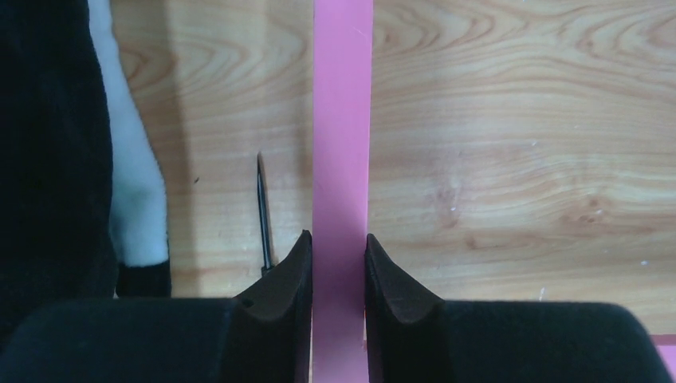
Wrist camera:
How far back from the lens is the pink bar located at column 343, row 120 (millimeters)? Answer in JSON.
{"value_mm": 113}
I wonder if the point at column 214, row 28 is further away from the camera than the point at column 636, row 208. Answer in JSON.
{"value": false}
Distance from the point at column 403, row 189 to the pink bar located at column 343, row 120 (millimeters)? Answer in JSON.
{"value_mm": 99}
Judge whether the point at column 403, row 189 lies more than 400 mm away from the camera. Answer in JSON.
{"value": false}
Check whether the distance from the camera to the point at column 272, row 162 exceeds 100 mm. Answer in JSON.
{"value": true}
